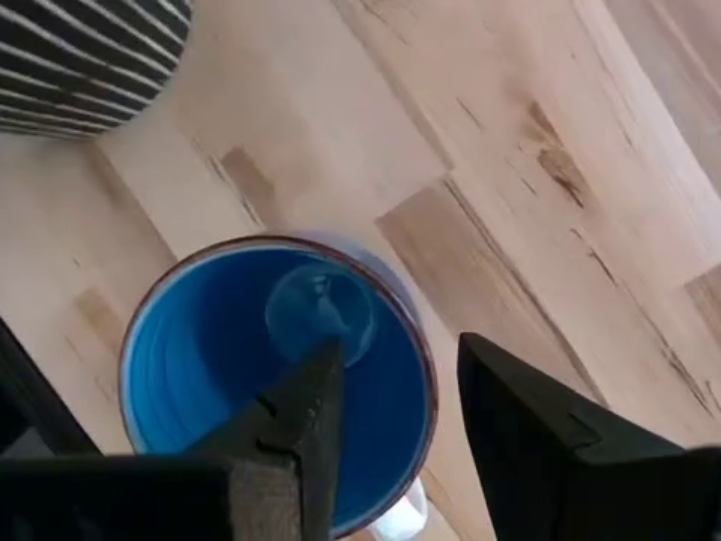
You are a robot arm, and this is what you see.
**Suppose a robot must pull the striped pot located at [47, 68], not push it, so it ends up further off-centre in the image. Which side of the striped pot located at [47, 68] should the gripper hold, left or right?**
left

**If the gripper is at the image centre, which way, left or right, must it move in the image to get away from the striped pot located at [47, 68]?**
right

